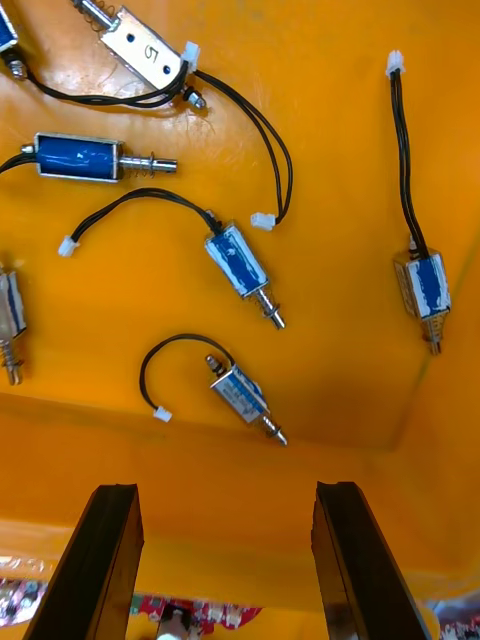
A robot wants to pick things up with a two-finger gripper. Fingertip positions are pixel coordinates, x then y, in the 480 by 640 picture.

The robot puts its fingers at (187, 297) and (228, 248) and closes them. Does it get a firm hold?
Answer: No

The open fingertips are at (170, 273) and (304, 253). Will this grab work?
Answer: Yes

